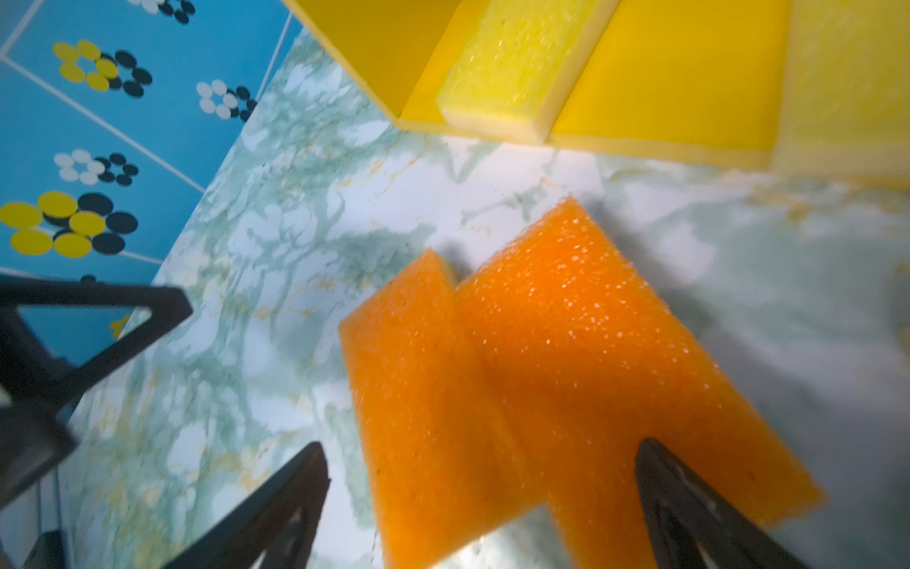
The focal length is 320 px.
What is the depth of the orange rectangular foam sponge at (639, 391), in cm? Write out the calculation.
Real span ≈ 6.7 cm
Endpoints: (536, 476), (699, 344)
Span in pixels = √((699 − 536)² + (476 − 344)²) = 210 px
Distance = focal length × real span ÷ span in pixels = 320 × 6.7 ÷ 210 = 10.2 cm
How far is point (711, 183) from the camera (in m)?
0.134
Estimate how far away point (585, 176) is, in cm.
16.2
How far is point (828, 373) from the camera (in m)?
0.100
